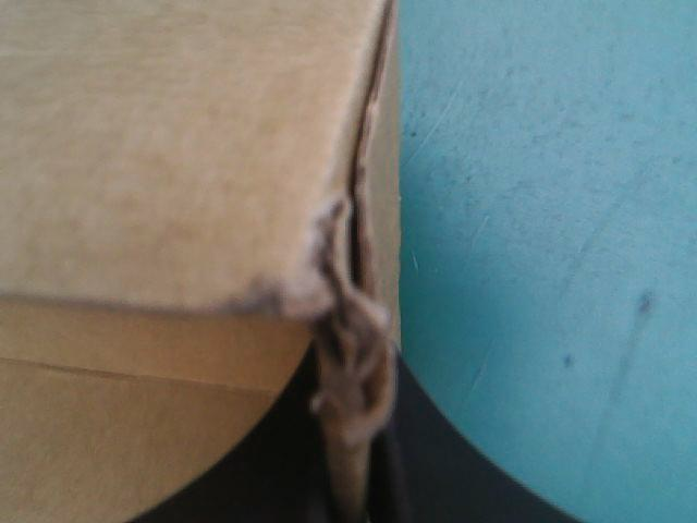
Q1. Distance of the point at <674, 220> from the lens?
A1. 22 centimeters.

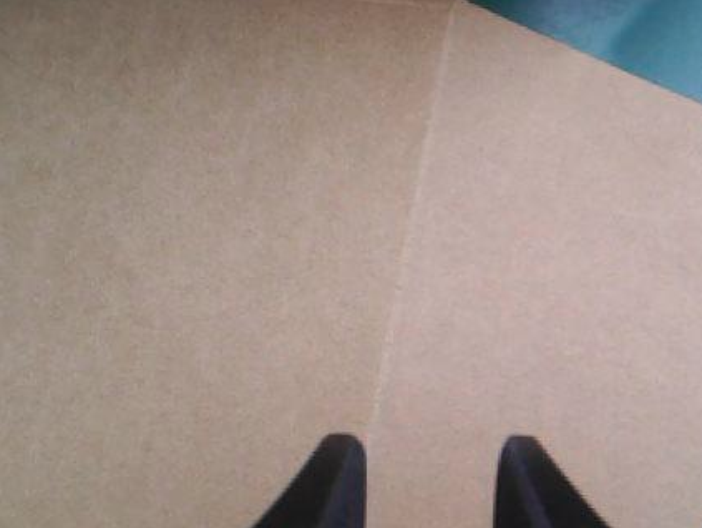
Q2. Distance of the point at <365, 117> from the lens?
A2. 26 centimeters.

